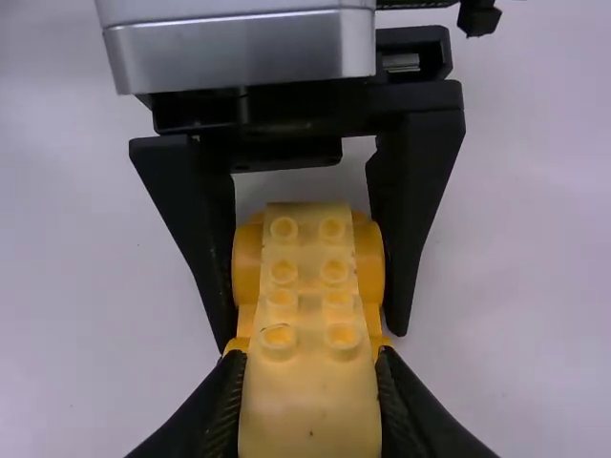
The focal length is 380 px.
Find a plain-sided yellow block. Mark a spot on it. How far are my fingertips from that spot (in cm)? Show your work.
Where the fingertips would meet: pixel (309, 370), depth ≈ 9.5 cm
Plain-sided yellow block: pixel (310, 405), depth ≈ 8.2 cm
Forward = object depth - fingertip depth = 8.2 - 9.5 = -1.3 cm
Right of the fingertips ≈ 0.0 cm
Down from the fingertips ≈ 0.3 cm
Total distance = sqrt(forward^2 + right^2 + down^2) = sqrt((-1.3)^2 + 0.0^2 + 0.3^2) = 1.3 cm
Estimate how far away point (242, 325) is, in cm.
11.5
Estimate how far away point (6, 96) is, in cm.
24.8
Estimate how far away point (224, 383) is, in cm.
7.4
